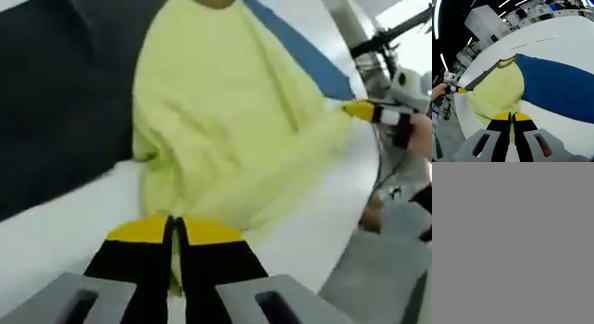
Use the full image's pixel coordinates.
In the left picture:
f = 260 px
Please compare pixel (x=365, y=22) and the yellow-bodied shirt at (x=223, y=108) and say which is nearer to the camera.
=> yellow-bodied shirt at (x=223, y=108)
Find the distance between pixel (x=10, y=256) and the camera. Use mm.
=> 101
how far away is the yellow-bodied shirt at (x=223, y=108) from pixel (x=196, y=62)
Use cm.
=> 4.8
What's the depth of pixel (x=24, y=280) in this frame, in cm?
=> 10.3
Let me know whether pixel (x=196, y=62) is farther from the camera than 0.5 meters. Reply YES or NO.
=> NO
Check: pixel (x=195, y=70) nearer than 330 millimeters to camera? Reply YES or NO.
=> YES
